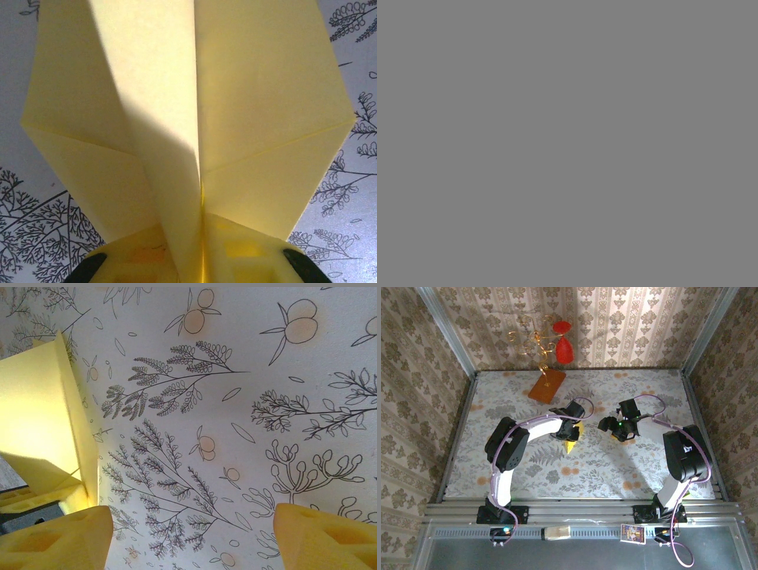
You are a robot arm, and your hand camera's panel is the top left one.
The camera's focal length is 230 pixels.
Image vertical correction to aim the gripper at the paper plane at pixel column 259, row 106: up
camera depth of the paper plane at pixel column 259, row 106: 9 centimetres
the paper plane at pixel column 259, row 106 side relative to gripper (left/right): right
